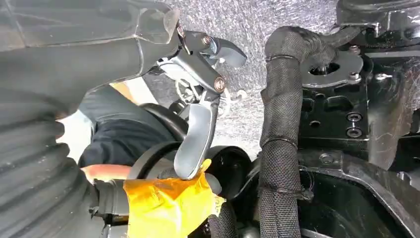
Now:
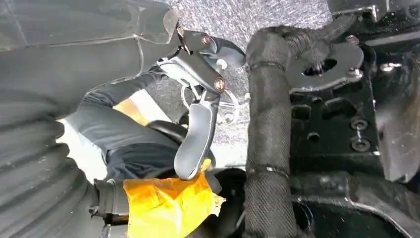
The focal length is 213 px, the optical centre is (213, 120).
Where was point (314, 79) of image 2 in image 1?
[319, 78]
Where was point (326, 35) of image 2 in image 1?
[333, 42]
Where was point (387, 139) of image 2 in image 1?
[372, 134]
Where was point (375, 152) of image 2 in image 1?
[365, 139]
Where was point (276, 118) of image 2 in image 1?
[291, 101]
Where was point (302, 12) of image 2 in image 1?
[304, 20]
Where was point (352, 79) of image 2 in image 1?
[352, 81]
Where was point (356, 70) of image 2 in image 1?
[356, 74]
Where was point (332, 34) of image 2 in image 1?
[338, 42]
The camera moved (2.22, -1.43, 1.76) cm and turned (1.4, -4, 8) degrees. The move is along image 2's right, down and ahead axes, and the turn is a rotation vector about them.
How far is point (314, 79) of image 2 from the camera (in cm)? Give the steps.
Match in image 1: (319, 78)
Lens distortion: small
With the camera's turn undone = (319, 78) rotated by (-1.4, 4, -8) degrees = (331, 66)
Shift in x = 331 − 314 = 17 px
Pixels from centre = 331 − 213 = 118 px
Depth = (focal length × move right − pixels from centre × move ahead) / shift = (213 × 2.22 − 118 × 1.76) / 17 = (472.86 − 207.68) / 17 = 265.18 / 17 = 15.6 cm
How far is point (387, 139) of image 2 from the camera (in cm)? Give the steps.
Match in image 1: (372, 134)
Lens distortion: small
With the camera's turn undone = (372, 134) rotated by (-1.4, 4, -8) degrees = (397, 116)
Shift in y = 116 − 139 = -23 px
Pixels from centre = 116 − 120 = -4 px
Depth = (focal length × move down − pixels from centre × move ahead) / shift = (213 × (-1.43) − (-4) × 1.76) / (-23) = (-304.59 − (-7.04)) / (-23) = -297.55 / (-23) = 12.9 cm
